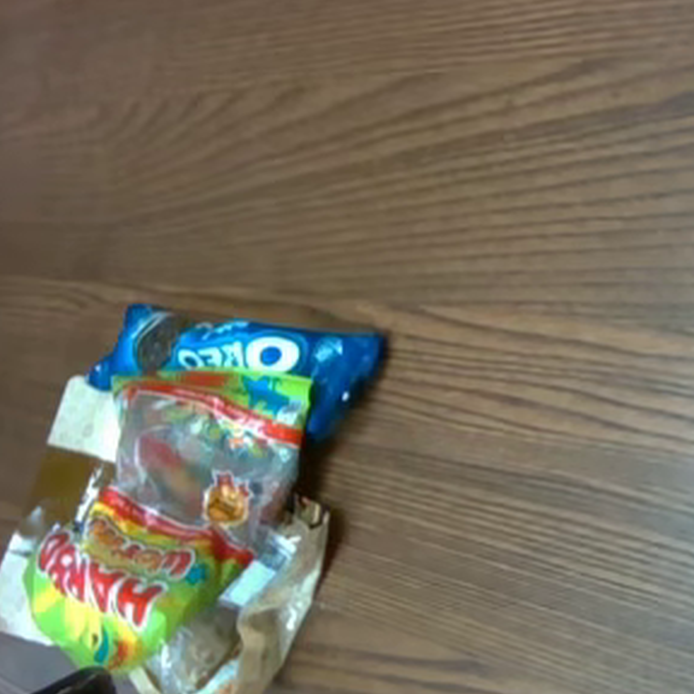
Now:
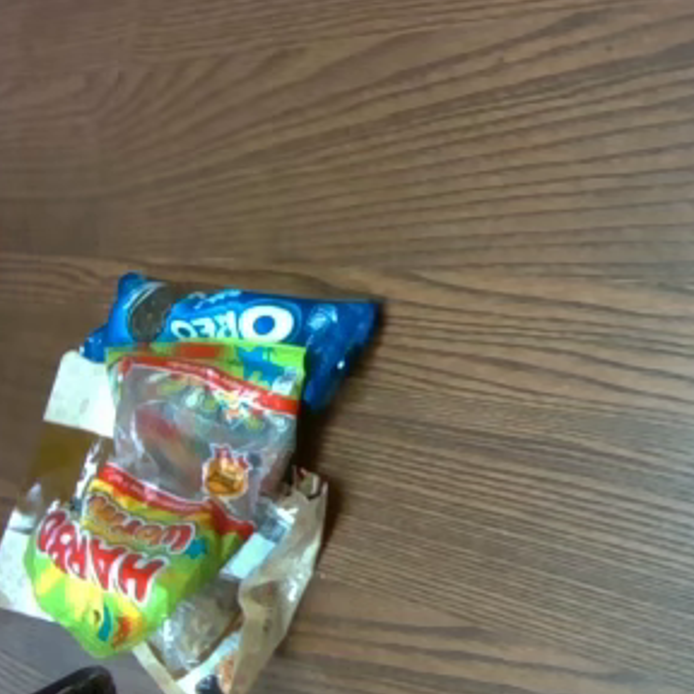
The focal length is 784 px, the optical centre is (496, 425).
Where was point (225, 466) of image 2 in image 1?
[226, 493]
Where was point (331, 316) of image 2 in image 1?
[336, 349]
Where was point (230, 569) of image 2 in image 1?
[229, 596]
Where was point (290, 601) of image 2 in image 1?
[288, 629]
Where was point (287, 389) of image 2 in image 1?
[292, 419]
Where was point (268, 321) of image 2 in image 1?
[275, 352]
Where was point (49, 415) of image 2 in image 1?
[53, 439]
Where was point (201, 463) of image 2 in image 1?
[202, 490]
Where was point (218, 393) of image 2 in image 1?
[222, 422]
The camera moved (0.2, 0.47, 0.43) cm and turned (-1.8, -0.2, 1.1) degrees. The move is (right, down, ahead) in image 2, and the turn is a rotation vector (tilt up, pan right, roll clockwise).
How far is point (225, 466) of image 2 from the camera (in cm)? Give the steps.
Same point in image 1: (226, 493)
Lens distortion: small
Without the rotation = (226, 493) rotated by (1.8, 0.2, -1.1) degrees = (231, 473)
Parallax in y = 473 − 466 = 7 px, too small to triangulate
Depth by eye ≈ 38.9 cm
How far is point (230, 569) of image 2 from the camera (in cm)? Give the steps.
Same point in image 1: (229, 596)
Lens distortion: small
Without the rotation = (229, 596) rotated by (1.8, 0.2, -1.1) degrees = (237, 575)
Parallax in x = 237 − 230 = 7 px, too small to triangulate
Depth by eye ≈ 38.0 cm
